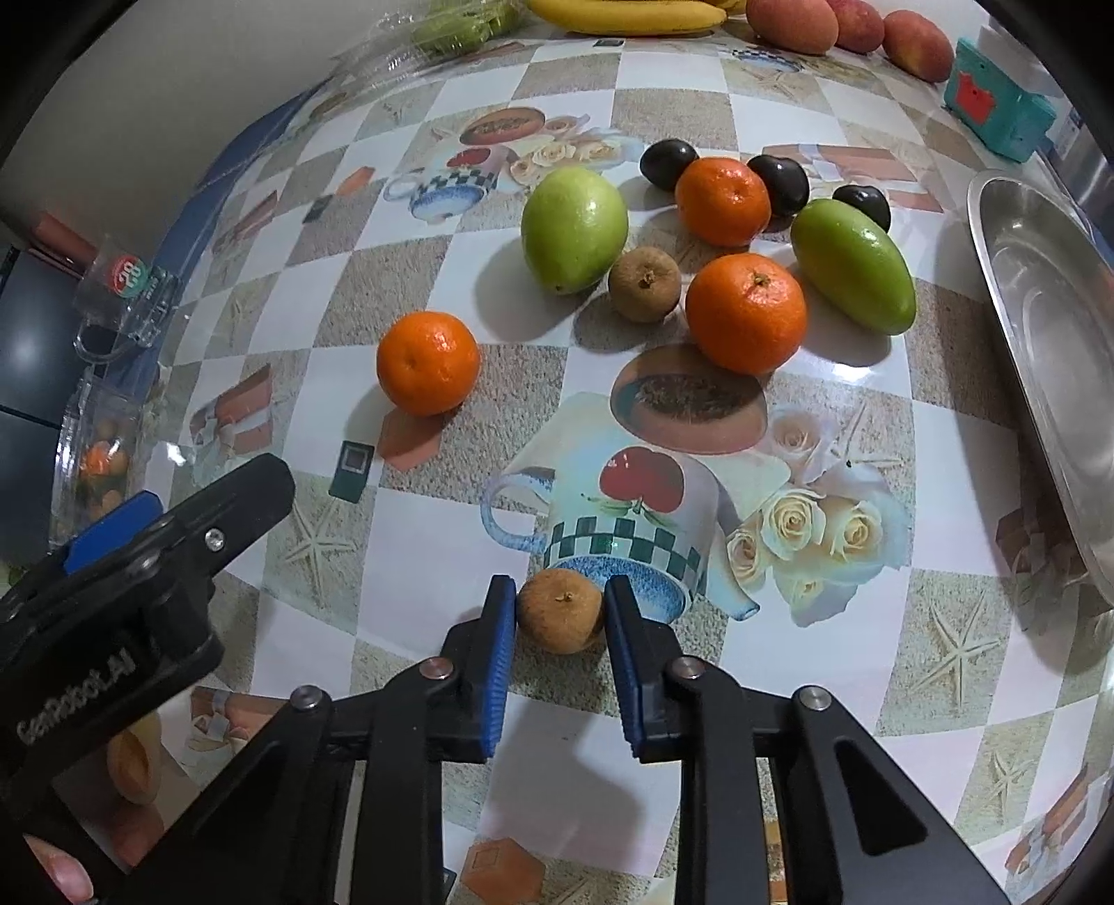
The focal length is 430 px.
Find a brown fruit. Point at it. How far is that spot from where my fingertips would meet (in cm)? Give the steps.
Where the fingertips would meet: pixel (558, 596), depth ≈ 12.9 cm
Brown fruit: pixel (558, 601), depth ≈ 11.1 cm
Forward = object depth - fingertip depth = 11.1 - 12.9 = -1.8 cm
Right of the fingertips ≈ 0.0 cm
Down from the fingertips ≈ -0.4 cm
Straight-line distance = √(forward² + right² + down²) = √((-1.8)² + 0.0² + (-0.4)²) = 1.8 cm
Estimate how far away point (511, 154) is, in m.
0.175
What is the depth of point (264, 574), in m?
0.164
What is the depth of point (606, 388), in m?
0.141
